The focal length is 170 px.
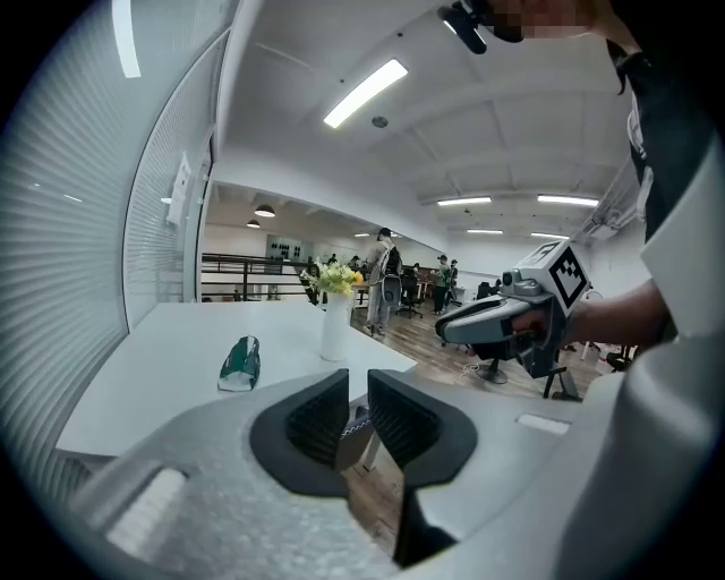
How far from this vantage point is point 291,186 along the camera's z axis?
2695mm

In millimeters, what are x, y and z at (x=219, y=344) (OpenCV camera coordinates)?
(-518, 210, 502)

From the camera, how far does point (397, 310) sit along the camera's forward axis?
4.350m

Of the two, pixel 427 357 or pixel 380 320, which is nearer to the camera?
pixel 427 357

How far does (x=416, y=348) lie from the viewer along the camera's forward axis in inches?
94.03

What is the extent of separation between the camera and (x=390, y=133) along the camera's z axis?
2561 mm

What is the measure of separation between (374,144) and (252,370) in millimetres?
4175

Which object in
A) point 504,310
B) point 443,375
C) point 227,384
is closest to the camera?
point 504,310

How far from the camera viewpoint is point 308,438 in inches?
2.62

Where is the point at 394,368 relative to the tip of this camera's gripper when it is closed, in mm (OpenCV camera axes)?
(112, 231, 448)

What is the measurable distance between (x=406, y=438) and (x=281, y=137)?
12.848 feet

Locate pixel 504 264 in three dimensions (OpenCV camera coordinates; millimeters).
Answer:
(4609, -752, 4467)

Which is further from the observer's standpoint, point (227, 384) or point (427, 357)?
point (427, 357)

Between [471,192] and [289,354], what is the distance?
5.419m

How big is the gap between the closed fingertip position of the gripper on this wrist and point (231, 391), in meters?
0.445

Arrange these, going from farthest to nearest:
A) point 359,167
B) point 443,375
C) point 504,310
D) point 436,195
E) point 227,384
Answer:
point 436,195
point 359,167
point 443,375
point 227,384
point 504,310

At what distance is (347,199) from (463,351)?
362.4cm

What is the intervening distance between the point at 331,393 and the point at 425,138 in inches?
160.07

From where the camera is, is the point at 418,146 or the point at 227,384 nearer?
the point at 227,384

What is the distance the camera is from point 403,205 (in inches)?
174.62

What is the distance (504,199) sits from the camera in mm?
3417

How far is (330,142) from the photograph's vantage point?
9.525 feet

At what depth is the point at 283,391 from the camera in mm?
74

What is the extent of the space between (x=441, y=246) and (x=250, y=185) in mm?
5785

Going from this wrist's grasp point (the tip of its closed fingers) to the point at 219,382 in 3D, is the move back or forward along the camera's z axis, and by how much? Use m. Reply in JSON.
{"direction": "forward", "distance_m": 0.211}

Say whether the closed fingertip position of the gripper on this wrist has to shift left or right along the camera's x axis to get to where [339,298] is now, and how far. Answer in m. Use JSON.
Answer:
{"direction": "left", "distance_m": 0.076}

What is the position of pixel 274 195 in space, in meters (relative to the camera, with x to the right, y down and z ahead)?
(-1.539, -1.667, 2.650)
